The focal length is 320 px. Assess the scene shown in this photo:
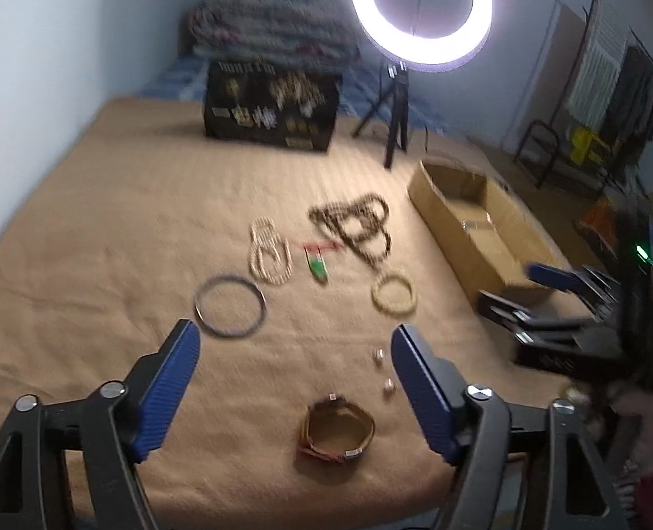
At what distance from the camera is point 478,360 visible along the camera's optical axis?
0.32 metres

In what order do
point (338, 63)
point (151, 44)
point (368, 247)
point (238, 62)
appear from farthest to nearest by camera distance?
point (338, 63) > point (151, 44) > point (238, 62) > point (368, 247)

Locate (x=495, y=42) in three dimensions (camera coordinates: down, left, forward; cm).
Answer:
(-138.1, -114.4, 147.7)

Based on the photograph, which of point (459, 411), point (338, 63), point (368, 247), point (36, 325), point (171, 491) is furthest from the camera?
point (338, 63)

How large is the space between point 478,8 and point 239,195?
539 mm

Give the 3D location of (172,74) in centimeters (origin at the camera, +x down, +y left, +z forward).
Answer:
(-62.0, 48.9, 82.3)

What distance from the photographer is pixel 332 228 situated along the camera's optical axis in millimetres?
414

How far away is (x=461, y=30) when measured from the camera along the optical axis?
1.399 feet

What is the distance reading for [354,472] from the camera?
0.22 meters

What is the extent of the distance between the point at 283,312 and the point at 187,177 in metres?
0.26

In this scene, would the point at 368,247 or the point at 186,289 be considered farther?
the point at 368,247

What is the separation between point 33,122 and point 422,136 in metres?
0.85

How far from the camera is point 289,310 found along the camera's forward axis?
0.32 m

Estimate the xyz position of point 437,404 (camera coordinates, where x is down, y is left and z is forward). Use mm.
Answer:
(39, -32, 81)

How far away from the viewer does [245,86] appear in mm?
470

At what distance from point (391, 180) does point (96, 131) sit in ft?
1.85

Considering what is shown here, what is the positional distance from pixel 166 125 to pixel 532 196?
1.89m

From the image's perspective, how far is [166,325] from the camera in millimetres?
267

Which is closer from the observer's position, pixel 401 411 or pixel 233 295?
pixel 401 411

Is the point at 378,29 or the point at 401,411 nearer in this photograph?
the point at 401,411

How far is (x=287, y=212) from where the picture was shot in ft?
1.37

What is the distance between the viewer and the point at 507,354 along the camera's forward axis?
1.107 ft

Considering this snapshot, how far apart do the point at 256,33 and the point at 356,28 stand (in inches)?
15.66
